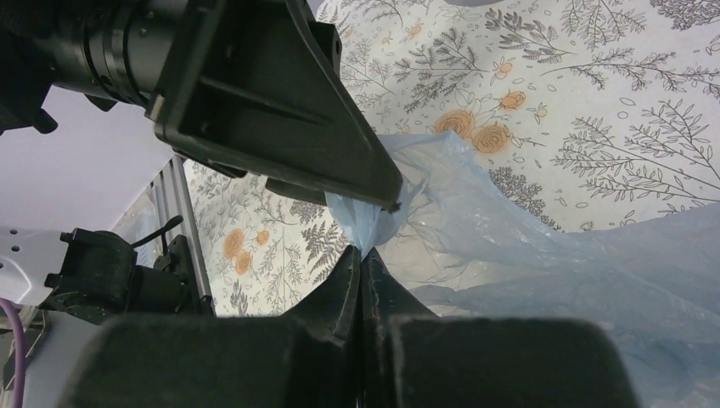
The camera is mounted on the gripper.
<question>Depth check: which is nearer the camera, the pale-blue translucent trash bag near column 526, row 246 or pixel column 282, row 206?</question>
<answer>The pale-blue translucent trash bag near column 526, row 246 is nearer.</answer>
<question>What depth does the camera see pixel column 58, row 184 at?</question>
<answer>I'd estimate 61.6 centimeters.</answer>
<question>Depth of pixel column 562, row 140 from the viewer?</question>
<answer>About 27.6 centimeters.</answer>
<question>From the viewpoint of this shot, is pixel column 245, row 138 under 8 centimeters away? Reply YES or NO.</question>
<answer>NO.</answer>
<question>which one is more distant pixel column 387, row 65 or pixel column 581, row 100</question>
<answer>pixel column 387, row 65</answer>
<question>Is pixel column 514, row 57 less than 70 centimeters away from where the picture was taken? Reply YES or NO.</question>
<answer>YES.</answer>
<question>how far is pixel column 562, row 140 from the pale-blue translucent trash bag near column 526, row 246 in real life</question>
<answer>roughly 8.8 centimeters</answer>
